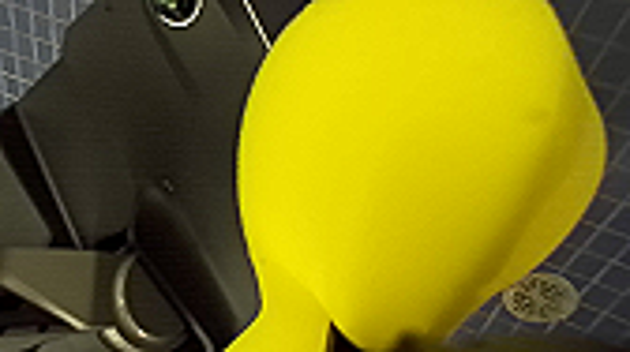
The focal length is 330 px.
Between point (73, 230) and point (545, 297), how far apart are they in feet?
2.73

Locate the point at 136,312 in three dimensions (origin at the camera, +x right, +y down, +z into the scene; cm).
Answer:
(-19.2, 15.2, 36.9)

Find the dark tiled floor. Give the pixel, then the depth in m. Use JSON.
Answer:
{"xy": [590, 252], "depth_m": 0.578}

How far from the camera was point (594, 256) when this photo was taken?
0.58 metres

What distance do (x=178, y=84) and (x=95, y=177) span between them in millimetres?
207

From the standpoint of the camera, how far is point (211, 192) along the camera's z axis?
1.122ft

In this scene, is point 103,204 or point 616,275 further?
point 616,275

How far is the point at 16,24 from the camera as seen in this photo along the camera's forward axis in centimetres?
67.8

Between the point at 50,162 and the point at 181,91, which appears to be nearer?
the point at 181,91

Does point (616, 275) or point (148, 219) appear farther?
point (616, 275)

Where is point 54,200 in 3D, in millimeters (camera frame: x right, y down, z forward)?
(-358, 31, 463)

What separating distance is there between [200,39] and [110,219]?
0.28m

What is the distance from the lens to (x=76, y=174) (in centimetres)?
43.1

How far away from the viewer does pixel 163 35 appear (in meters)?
0.29

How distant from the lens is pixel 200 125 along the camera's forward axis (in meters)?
0.32

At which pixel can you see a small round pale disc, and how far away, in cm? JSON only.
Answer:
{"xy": [545, 297], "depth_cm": 63.3}

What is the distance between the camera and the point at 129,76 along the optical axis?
0.32m

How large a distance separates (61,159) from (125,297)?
215mm

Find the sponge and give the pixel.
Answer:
[414, 159]

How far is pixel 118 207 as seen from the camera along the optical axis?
422 millimetres
